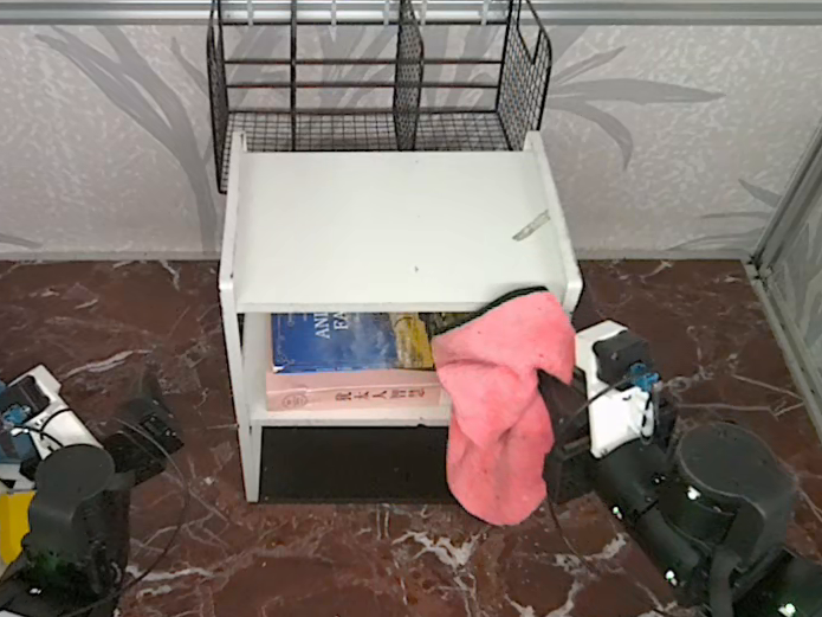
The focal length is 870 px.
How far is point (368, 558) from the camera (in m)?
0.95
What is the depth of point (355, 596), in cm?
92.4
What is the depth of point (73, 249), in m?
1.27
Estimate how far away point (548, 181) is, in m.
0.79
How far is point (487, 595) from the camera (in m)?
0.92
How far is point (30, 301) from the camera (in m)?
1.20
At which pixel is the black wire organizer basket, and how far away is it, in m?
(470, 63), 1.048 m
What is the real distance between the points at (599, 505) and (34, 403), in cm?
45.1
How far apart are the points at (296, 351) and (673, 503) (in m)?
0.39
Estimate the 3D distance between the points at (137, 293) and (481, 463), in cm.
59.0
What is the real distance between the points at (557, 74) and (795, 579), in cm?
68.4
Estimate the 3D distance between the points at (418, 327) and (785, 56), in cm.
59.1
